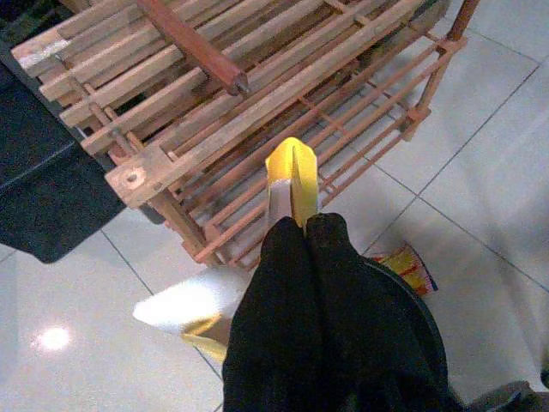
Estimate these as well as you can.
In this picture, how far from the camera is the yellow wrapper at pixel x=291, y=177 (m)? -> 0.123 m
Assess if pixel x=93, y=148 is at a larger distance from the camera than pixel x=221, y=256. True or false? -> false
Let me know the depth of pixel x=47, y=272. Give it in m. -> 0.786 m
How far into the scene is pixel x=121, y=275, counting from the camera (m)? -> 0.771 m
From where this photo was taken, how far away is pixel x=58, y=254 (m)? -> 0.784 m
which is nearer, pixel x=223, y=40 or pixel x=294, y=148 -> pixel x=294, y=148
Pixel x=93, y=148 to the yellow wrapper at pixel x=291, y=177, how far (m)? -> 0.268 m
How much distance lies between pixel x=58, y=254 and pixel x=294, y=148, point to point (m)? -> 0.833 m
